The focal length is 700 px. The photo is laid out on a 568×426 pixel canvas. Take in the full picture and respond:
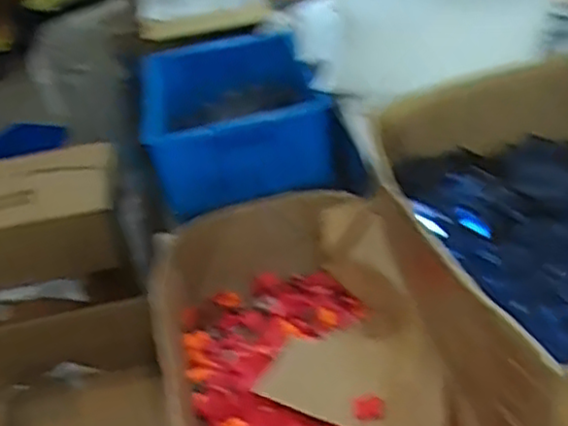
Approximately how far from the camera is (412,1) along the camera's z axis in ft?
3.951

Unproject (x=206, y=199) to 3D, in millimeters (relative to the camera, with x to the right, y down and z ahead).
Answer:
(-134, -23, 1207)

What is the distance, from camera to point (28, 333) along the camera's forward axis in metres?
0.990

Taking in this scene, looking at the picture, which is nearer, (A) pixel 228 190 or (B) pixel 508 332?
(B) pixel 508 332

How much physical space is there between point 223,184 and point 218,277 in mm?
295

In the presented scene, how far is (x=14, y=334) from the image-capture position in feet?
3.247

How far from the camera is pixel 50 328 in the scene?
0.992 m

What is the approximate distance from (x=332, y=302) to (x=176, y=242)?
0.722 ft

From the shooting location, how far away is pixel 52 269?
55.50 inches

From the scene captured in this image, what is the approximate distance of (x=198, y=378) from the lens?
802 mm

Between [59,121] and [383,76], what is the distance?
67.92 inches

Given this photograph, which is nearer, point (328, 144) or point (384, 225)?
point (384, 225)

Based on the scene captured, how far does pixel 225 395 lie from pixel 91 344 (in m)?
0.336

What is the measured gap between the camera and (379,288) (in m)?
0.727

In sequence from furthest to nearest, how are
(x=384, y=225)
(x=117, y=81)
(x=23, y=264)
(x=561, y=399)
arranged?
(x=117, y=81), (x=23, y=264), (x=384, y=225), (x=561, y=399)

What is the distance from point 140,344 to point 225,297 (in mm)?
189

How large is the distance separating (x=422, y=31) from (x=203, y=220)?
1.777 feet

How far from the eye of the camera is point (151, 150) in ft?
3.638

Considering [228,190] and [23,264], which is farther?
[23,264]

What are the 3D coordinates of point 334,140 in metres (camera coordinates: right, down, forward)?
(0.083, -0.121, 1.167)

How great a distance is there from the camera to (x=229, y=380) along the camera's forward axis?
0.782 metres

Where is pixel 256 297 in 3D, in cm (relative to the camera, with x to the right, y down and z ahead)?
(-3.6, 11.1, 92.4)

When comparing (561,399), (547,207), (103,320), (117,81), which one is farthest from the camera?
(117,81)
